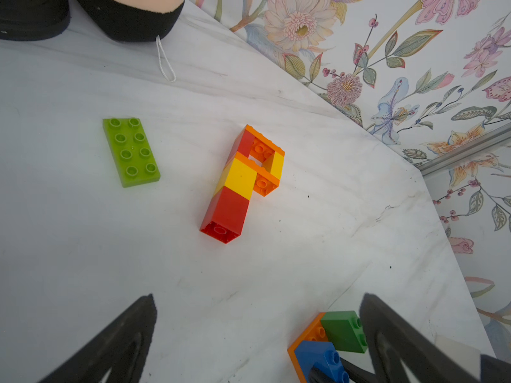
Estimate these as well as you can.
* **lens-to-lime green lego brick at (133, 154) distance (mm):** 199
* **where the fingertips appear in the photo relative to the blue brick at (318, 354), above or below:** above
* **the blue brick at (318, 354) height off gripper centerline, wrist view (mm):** down 118
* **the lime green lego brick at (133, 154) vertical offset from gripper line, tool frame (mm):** up 23
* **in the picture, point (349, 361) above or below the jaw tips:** below
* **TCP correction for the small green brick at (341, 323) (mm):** right 84, then down 126
